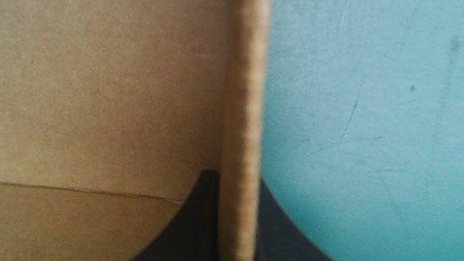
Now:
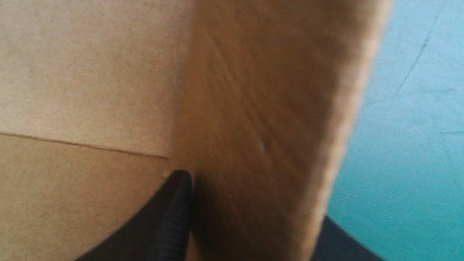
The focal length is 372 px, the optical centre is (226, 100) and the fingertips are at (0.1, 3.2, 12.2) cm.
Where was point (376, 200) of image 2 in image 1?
[337, 228]
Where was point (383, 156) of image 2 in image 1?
[337, 191]
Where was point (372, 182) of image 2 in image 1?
[331, 213]
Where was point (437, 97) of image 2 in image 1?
[370, 143]
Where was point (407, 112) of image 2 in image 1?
[351, 155]
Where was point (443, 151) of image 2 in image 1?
[381, 186]
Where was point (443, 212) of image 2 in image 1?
[390, 236]
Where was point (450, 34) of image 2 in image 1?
[372, 97]
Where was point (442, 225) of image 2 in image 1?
[391, 249]
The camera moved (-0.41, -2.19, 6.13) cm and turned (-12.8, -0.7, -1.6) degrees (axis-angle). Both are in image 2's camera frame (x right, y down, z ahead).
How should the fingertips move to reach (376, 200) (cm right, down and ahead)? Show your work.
In image 1: (337, 228)
Lens distortion: small
Without the rotation = (337, 228) rotated by (12.8, 0.7, 1.6) degrees = (334, 144)
Shift in y = 144 - 200 = -56 px
Pixels from centre = 144 - 100 = 44 px
Depth = (focal length · move down - pixels from centre · move ahead) / shift = (372 · (-2.19) - 44 · 6.13) / (-56) = (-814.68 - 269.72) / (-56) = -1084.4 / (-56) = 19.4 cm
Right of the camera = (x - centre x) · depth / focal length = (376 - 226) · 19.4 / 372 = 7.8 cm
Down from the camera = (y - centre y) · depth / focal length = (200 - 100) · 19.4 / 372 = 5.2 cm
Offset = (right, down, depth) - fingertips = (7.8, 5.2, 19.4) - (0.1, 3.2, 12.2) = (7.7, 2.0, 7.2) cm
Would the fingertips close on that exact spot? no
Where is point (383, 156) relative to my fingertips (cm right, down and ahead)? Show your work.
In image 1: (337, 191)
Lens distortion: small
Without the rotation = (337, 191) rotated by (12.8, 0.7, 1.6) degrees = (337, 109)
Shift in y = 109 - 156 = -47 px
Pixels from centre = 109 - 100 = 9 px
Depth = (focal length · move down - pixels from centre · move ahead) / shift = (372 · (-2.19) - 9 · 6.13) / (-47) = (-814.68 - 55.17) / (-47) = -869.85 / (-47) = 18.5 cm
Right of the camera = (x - centre x) · depth / focal length = (383 - 226) · 18.5 / 372 = 7.8 cm
Down from the camera = (y - centre y) · depth / focal length = (156 - 100) · 18.5 / 372 = 2.8 cm
Offset = (right, down, depth) - fingertips = (7.8, 2.8, 18.5) - (0.1, 3.2, 12.2) = (7.7, -0.4, 6.3) cm
Would the fingertips close on that exact spot? no
